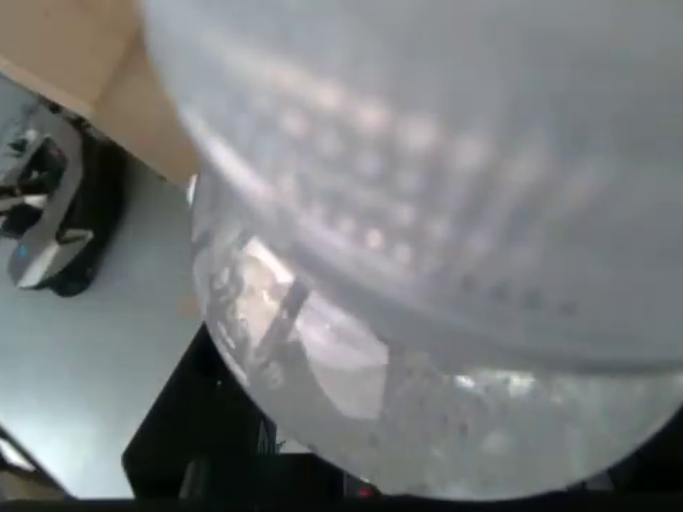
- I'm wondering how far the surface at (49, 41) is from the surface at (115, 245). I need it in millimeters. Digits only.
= 1211
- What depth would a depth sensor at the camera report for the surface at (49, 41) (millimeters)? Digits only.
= 666
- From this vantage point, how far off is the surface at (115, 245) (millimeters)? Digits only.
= 1768
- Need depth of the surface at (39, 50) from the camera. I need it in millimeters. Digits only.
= 663
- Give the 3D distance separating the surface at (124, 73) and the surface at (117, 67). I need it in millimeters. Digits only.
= 27
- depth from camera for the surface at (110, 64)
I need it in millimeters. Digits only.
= 732
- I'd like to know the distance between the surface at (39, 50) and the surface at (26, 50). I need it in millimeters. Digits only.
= 16
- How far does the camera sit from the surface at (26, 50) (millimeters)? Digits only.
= 653
